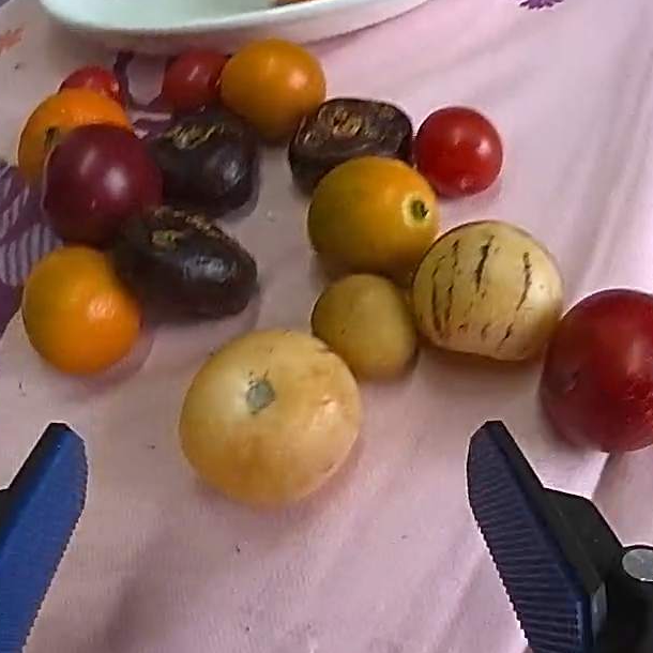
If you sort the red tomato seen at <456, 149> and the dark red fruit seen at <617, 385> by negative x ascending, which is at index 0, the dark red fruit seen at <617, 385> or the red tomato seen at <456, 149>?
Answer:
the dark red fruit
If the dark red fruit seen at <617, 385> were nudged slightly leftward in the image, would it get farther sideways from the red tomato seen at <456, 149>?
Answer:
no
